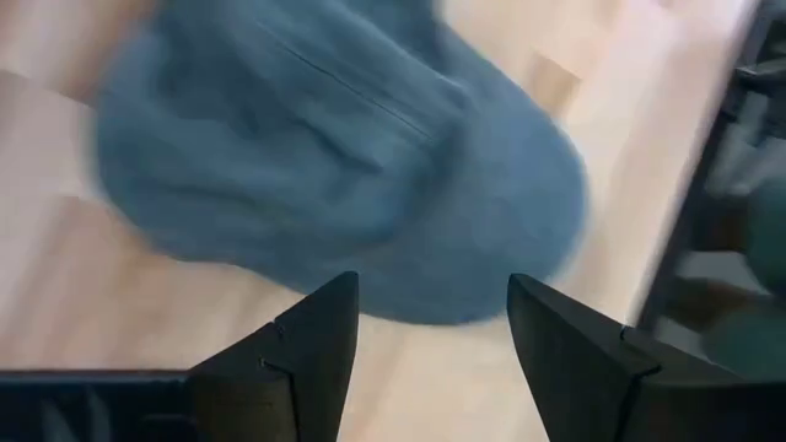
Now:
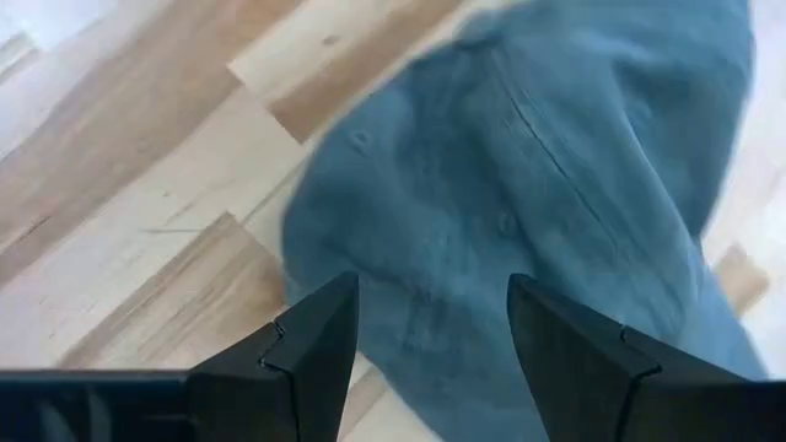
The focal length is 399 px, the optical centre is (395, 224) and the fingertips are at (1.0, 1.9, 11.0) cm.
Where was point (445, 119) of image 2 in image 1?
[199, 36]
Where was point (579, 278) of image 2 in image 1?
[354, 139]
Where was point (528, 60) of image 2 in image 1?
out of view
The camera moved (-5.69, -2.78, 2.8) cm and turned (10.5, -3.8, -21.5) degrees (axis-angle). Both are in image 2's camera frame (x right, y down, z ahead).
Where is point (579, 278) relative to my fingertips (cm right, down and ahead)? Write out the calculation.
Match in image 1: (354, 139)
Lens distortion: small
Without the rotation = (354, 139) rotated by (-10.5, 3.8, 21.5) degrees = (400, 208)
Disparity in x = 400 − 579 = -179 px
Pixels from centre = 400 − 395 = 5 px
Depth = (focal length × move right − pixels from centre × move ahead) ÷ disparity = (399 × (-5.69) − 5 × 2.8) ÷ (-179) = (-2270.31 − 14) ÷ (-179) = -2284.31 ÷ (-179) = 12.8 cm
Right of the camera = (x − centre x) × depth ÷ focal length = (579 − 395) × 12.8 ÷ 399 = 5.9 cm
Down from the camera = (y − centre y) × depth ÷ focal length = (278 − 224) × 12.8 ÷ 399 = 1.7 cm
From the fingertips = (right, down, depth) − fingertips = (5.9, 1.7, 12.8) − (1.0, 1.9, 11.0) = (4.9, -0.2, 1.8) cm
Between the fingers? no
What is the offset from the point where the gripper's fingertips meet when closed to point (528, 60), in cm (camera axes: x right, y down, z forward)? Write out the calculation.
Match in image 1: out of view, so can't triangulate
Depth ≈ 12.2 cm
Right of the camera = (x − centre x) × depth ÷ focal length = (528 − 395) × 12.2 ÷ 399 = 4.1 cm
Down from the camera = (y − centre y) × depth ÷ focal length = (60 − 224) × 12.2 ÷ 399 = -5.0 cm
From the fingertips = (right, down, depth) − fingertips = (4.1, -5.0, 12.2) − (1.0, 1.9, 11.0) = (3.1, -6.9, 1.2) cm
Between the fingers? no
